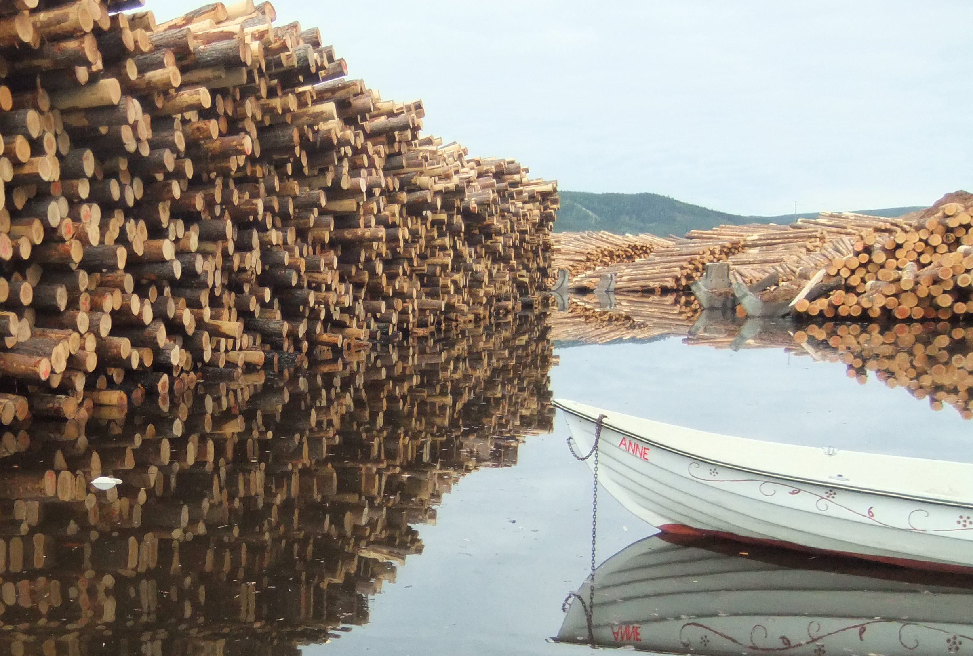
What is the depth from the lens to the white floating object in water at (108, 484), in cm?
571.5
